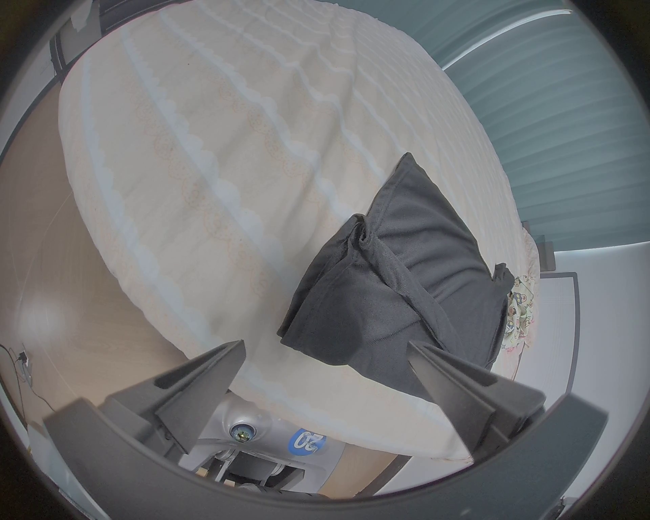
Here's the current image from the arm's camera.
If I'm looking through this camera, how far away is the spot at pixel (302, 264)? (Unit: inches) 5.5 inches
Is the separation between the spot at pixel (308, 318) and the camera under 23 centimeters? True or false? true
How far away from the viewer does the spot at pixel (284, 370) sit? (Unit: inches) 5.0 inches
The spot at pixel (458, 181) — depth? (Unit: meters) 0.296 meters
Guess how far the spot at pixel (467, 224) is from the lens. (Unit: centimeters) 29.3 centimeters
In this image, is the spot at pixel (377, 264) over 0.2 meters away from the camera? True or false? false
